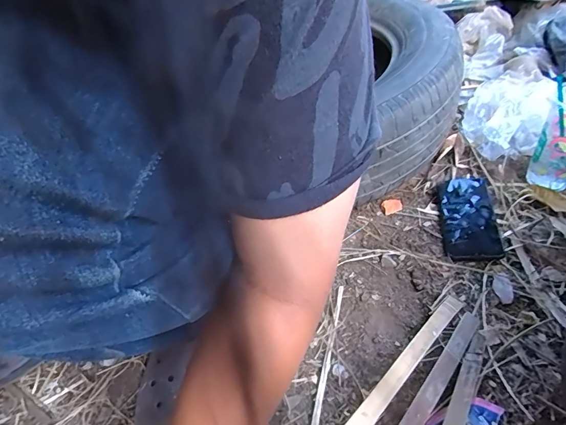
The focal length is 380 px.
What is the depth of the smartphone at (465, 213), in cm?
59.0
